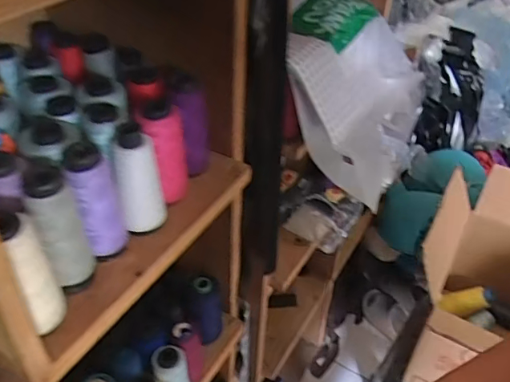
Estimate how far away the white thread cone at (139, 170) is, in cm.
48.4
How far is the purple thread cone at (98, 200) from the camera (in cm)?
45.8
